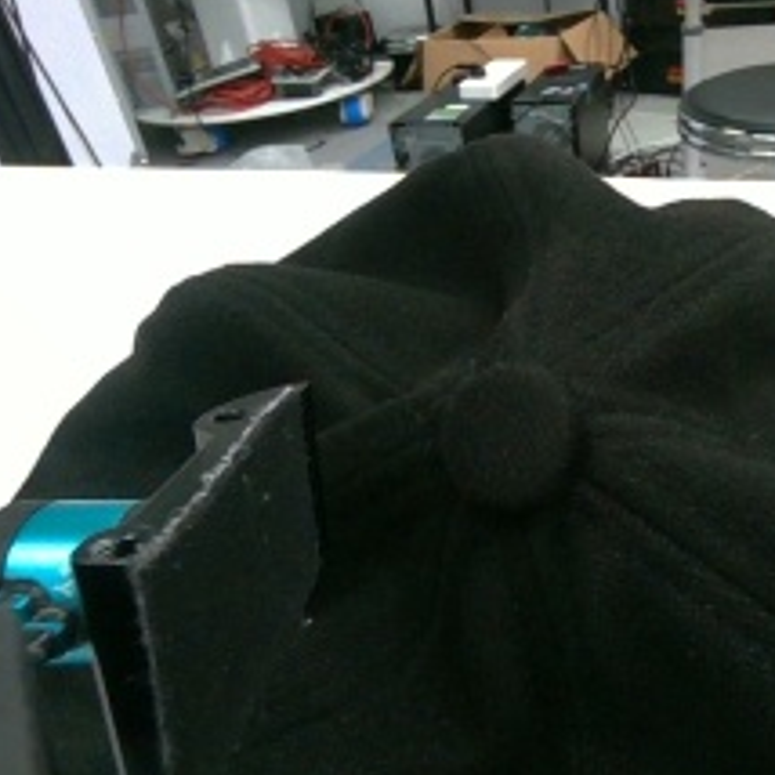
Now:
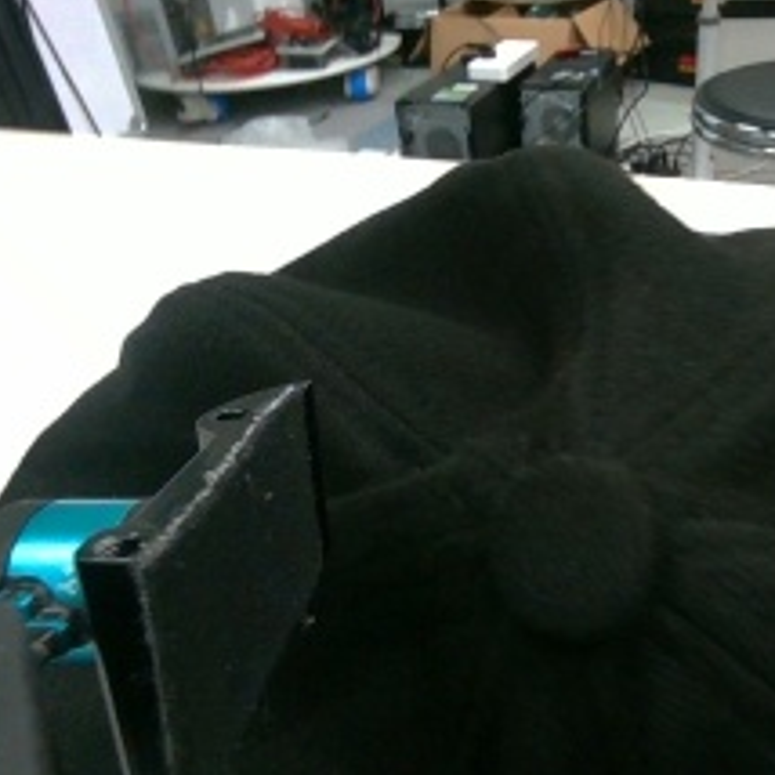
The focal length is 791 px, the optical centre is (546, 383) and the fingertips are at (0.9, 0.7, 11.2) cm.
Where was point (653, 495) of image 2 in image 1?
[572, 392]
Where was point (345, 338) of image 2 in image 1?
[331, 307]
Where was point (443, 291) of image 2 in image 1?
[417, 267]
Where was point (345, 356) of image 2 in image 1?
[331, 323]
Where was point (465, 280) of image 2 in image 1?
[435, 257]
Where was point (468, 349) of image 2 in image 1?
[436, 309]
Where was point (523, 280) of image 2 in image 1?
[485, 253]
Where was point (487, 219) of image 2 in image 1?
[451, 200]
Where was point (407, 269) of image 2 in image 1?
[385, 250]
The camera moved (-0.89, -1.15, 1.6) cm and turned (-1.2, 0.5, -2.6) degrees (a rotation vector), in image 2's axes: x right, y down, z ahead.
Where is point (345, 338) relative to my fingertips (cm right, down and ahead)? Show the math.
Same point in image 1: (331, 307)
Lens distortion: small
Corrected for the turn = (331, 307) rotated by (1.2, -0.5, 2.6) degrees = (327, 280)
Parallax in y = 280 − 338 = -58 px
Pixels from centre = 280 − 383 = -103 px
Depth = (focal length × move down − pixels from centre × move ahead) ÷ parallax = (791 × (-1.15) − (-103) × 1.6) ÷ (-58) = (-909.65 − (-164.8)) ÷ (-58) = -744.85 ÷ (-58) = 12.8 cm
Right of the camera = (x − centre x) × depth ÷ focal length = (345 − 546) × 12.8 ÷ 791 = -3.3 cm
Down from the camera = (y − centre y) × depth ÷ focal length = (338 − 383) × 12.8 ÷ 791 = -0.7 cm
From the fingertips = (right, down, depth) − fingertips = (-3.3, -0.7, 12.8) − (0.9, 0.7, 11.2) = (-4.2, -1.4, 1.6) cm
Between the fingers? no
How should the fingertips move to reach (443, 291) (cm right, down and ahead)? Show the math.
Same point in image 1: (417, 267)
Lens distortion: small
Corrected for the turn = (417, 267) rotated by (1.2, -0.5, 2.6) degrees = (415, 244)
Parallax in y = 244 − 291 = -47 px
Pixels from centre = 244 − 383 = -139 px
Depth = (focal length × move down − pixels from centre × move ahead) ÷ parallax = (791 × (-1.15) − (-139) × 1.6) ÷ (-47) = (-909.65 − (-222.4)) ÷ (-47) = -687.25 ÷ (-47) = 14.6 cm
Right of the camera = (x − centre x) × depth ÷ focal length = (443 − 546) × 14.6 ÷ 791 = -1.9 cm
Down from the camera = (y − centre y) × depth ÷ focal length = (291 − 383) × 14.6 ÷ 791 = -1.7 cm
From the fingertips = (right, down, depth) − fingertips = (-1.9, -1.7, 14.6) − (0.9, 0.7, 11.2) = (-2.8, -2.4, 3.4) cm
Between the fingers? no
